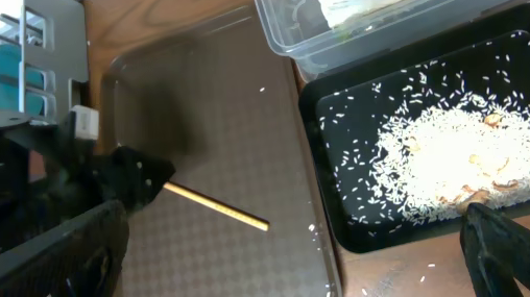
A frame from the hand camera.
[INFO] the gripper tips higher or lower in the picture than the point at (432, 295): higher
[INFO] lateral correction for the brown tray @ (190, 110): left
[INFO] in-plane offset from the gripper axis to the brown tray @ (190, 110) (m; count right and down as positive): [-0.141, 0.128]
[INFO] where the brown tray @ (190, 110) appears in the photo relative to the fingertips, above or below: above
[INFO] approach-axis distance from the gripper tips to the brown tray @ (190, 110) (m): 0.353
